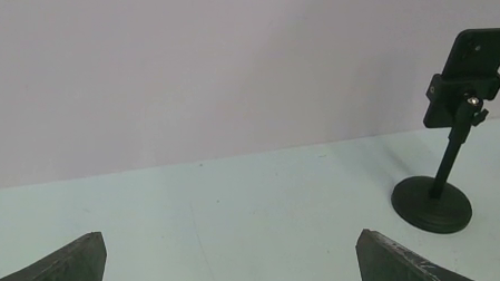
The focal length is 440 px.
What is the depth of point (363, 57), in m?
0.685
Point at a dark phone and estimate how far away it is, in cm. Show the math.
Location: (480, 50)
Edge pixels: (445, 126), (493, 29)
Size in pixels = √((493 − 445)² + (126 − 29)²) = 108 px
Real size ≈ 13.4 cm
Depth = focal length × real size / size in pixels = 440 × 13.4 / 108 = 54.6 cm
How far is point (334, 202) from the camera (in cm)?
64.8
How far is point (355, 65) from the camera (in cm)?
69.0
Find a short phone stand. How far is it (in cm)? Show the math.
Location: (428, 202)
Edge pixels: (426, 229), (472, 31)
Size in pixels = √((472 − 426)² + (229 − 31)²) = 203 px
Real size ≈ 26.4 cm
Depth = focal length × real size / size in pixels = 440 × 26.4 / 203 = 57.2 cm
